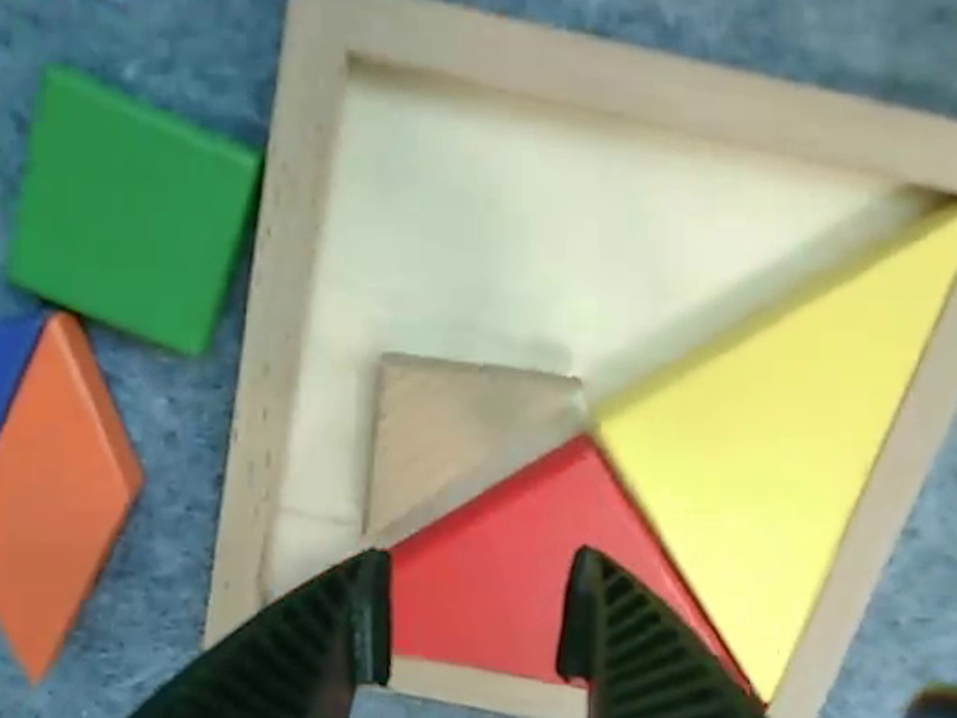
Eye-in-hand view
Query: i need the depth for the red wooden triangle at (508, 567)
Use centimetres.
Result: 15.2 cm
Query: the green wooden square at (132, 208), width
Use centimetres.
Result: 3.5 cm
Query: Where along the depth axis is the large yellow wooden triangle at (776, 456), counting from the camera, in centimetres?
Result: 14.4 cm
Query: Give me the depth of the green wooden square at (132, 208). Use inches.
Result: 5.2 in
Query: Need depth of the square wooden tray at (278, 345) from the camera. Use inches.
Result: 5.5 in
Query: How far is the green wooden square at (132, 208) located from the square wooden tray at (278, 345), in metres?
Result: 0.031 m
